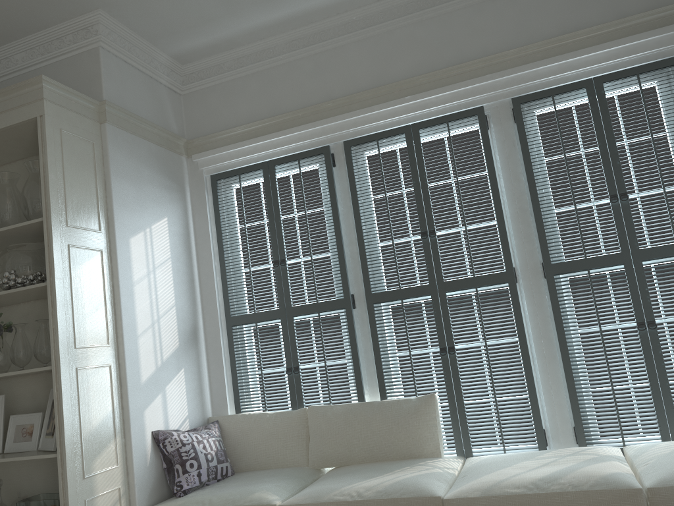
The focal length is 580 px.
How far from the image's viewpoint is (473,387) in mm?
3227

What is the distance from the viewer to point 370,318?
11.3 feet

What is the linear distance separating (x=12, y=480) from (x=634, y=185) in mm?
3731

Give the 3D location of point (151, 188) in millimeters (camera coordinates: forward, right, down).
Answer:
(3578, -1136, -393)

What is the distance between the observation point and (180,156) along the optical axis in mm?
3954

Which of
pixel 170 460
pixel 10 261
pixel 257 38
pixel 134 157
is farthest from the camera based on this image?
pixel 257 38

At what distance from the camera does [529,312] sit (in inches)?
127

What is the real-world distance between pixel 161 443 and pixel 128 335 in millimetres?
619

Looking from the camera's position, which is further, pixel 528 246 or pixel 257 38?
pixel 257 38

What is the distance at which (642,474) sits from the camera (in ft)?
7.95

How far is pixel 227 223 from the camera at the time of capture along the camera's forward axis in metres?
3.93

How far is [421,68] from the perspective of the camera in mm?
3530

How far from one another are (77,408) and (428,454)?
179 cm

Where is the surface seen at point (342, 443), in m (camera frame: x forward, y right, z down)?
(3.27, 0.03, 1.07)

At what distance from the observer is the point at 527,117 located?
3.27 m

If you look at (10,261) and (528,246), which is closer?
(10,261)

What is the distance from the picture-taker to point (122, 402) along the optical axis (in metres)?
3.05

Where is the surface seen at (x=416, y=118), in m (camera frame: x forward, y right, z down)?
(3.52, 0.48, -0.81)

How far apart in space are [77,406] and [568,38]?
3.19 meters

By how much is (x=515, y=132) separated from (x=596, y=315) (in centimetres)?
111

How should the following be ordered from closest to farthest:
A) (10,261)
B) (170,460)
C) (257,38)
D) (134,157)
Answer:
(10,261) < (170,460) < (134,157) < (257,38)

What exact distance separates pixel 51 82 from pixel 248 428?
2206 millimetres

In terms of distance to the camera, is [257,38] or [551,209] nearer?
[551,209]
